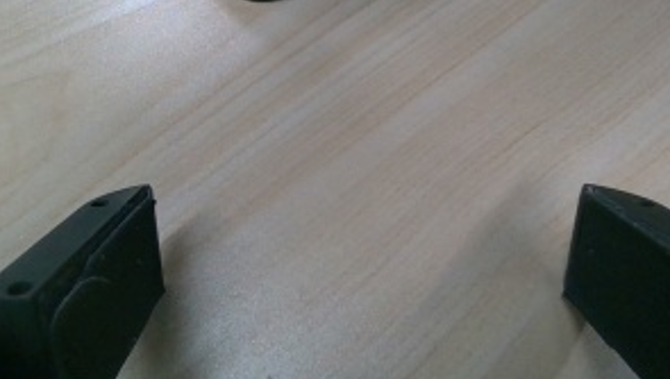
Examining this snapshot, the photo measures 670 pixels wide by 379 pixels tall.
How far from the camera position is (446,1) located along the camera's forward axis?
14.1 cm

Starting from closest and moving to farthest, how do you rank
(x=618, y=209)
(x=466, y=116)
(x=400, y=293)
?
(x=618, y=209) → (x=400, y=293) → (x=466, y=116)

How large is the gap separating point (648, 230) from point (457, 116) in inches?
2.24

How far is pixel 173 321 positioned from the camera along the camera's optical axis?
0.098m

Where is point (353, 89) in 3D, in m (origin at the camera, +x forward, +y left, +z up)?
(0.125, -0.004, 0.025)

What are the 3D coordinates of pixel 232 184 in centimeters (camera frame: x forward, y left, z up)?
(11.2, 2.3, 0.1)

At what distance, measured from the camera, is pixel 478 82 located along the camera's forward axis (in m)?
0.128

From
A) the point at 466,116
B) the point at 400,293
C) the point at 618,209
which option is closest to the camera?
the point at 618,209

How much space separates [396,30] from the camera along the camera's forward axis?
135 mm

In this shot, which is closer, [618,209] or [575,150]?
[618,209]

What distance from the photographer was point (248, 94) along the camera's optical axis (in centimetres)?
12.4

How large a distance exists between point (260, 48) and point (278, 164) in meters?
0.036

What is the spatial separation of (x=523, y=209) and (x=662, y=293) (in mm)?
42

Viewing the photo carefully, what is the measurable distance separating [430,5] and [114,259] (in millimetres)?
110

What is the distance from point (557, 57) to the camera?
133mm

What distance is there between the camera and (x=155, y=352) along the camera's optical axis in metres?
0.095

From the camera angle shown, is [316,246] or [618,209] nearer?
[618,209]

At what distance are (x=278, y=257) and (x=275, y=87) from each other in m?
0.045

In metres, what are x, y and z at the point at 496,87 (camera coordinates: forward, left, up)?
(0.127, -0.041, 0.026)

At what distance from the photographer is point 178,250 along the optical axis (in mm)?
104

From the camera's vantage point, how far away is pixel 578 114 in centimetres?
12.4
